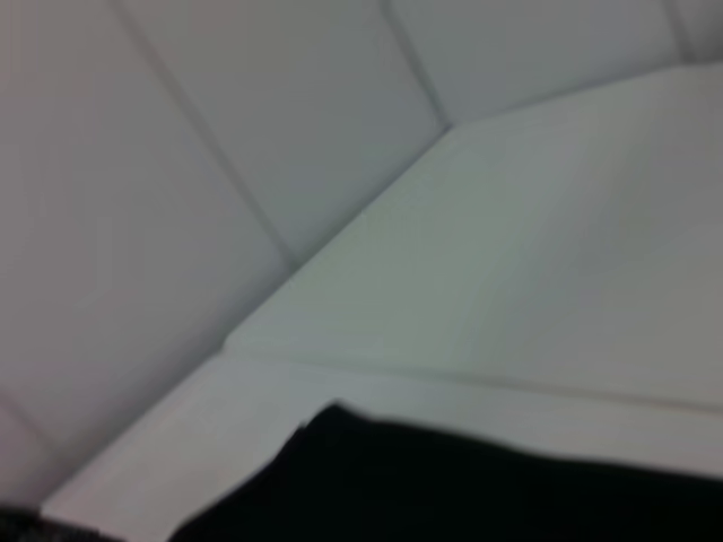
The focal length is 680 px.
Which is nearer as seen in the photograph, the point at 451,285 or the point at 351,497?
the point at 351,497

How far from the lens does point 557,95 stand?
99.7 cm

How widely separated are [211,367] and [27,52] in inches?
15.66

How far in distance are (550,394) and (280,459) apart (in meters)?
0.229

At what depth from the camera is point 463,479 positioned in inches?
17.44

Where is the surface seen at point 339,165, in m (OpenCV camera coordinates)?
(-0.043, -0.158, 1.008)

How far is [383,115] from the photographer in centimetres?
105.6

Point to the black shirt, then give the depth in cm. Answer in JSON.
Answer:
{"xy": [475, 487], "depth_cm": 43.3}

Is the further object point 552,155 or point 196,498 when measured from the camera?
point 552,155

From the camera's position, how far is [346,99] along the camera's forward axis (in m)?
1.008

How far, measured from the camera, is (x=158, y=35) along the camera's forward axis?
2.712ft

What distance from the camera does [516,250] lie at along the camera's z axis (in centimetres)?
67.8

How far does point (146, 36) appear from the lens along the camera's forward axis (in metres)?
0.817

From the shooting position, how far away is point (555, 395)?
1.540 ft

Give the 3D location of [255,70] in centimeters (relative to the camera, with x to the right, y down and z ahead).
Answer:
(-14.9, -26.8, 91.2)

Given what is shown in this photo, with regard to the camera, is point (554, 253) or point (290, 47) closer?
point (554, 253)

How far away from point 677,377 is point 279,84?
0.677m

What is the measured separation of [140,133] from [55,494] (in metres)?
0.413
